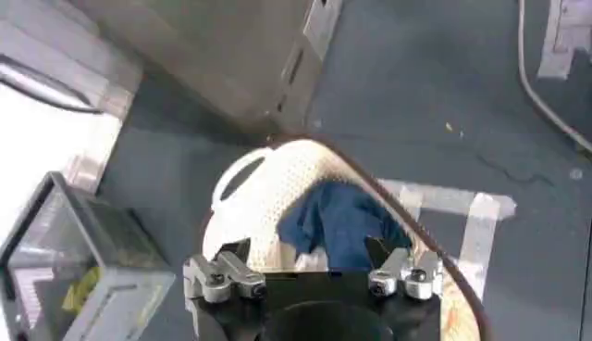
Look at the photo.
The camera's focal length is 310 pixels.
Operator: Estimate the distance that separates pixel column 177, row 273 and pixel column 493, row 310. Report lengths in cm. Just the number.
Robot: 57.0
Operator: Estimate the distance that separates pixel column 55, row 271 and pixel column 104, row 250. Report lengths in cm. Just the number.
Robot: 24.5
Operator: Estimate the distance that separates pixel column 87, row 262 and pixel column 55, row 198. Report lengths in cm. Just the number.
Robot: 15.1
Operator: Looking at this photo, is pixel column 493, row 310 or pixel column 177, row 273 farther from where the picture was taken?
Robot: pixel column 177, row 273
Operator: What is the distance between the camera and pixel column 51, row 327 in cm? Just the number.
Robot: 56.0
